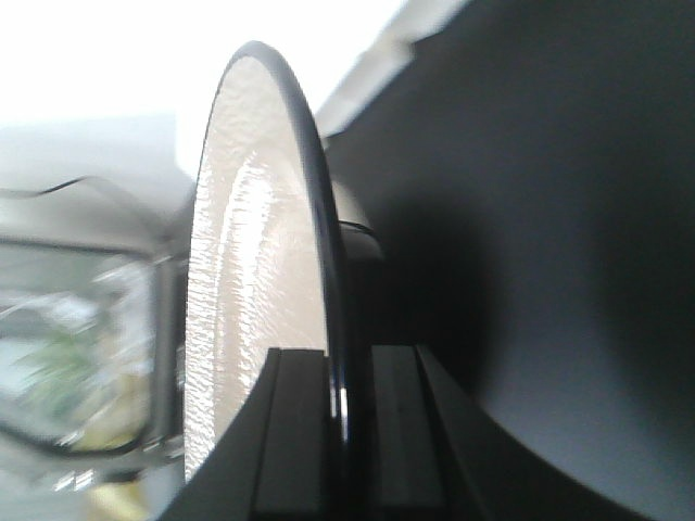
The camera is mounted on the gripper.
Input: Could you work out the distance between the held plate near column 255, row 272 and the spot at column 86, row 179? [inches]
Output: 33.5
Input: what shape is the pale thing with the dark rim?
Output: it looks round, though it's seen at a steep angle so it comes across as a narrow oval.
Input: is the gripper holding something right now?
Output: yes, it has something pinched between its fingers.
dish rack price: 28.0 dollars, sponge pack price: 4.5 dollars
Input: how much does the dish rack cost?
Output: 28.0 dollars
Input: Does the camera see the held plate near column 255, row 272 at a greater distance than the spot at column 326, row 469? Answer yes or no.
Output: Yes.
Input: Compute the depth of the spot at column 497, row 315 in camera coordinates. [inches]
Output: 11.8
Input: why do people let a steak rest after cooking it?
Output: so it keeps more of its juices
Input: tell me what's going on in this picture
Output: a black gripper is holding a pale plate-like thing with a dark rim on its edge, with a dark surface on the right and a blurry, cluttered background on the left.
